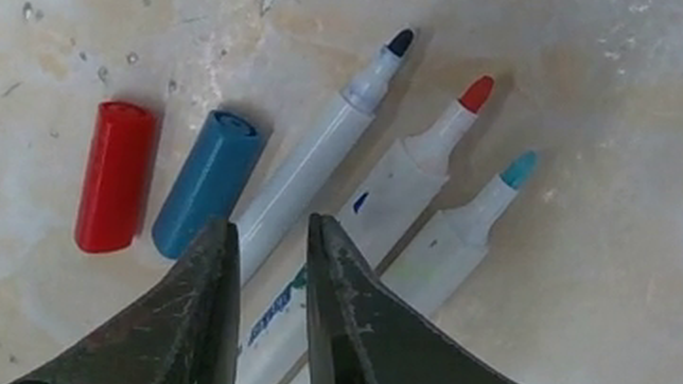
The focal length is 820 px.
To move the view from the red cap at <125, 123> over to the blue pen cap at <231, 142>, should the camera pan left or right?
right
If I drag the red cap at <125, 123> straight toward the blue pen cap at <231, 142>, which way does it move in the image, left or right?
right
